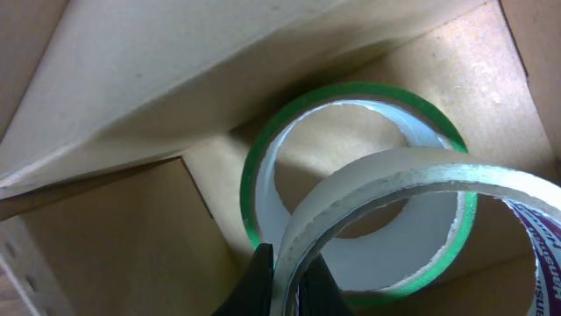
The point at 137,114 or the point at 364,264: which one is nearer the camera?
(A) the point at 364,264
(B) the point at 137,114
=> (B)
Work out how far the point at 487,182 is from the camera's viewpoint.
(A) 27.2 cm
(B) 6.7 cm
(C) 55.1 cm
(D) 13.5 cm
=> (B)
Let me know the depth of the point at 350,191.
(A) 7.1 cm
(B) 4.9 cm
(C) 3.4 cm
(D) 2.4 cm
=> (A)
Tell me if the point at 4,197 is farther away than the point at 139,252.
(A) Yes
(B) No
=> (B)
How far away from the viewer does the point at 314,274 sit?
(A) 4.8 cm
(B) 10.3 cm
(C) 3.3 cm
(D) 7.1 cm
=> (D)
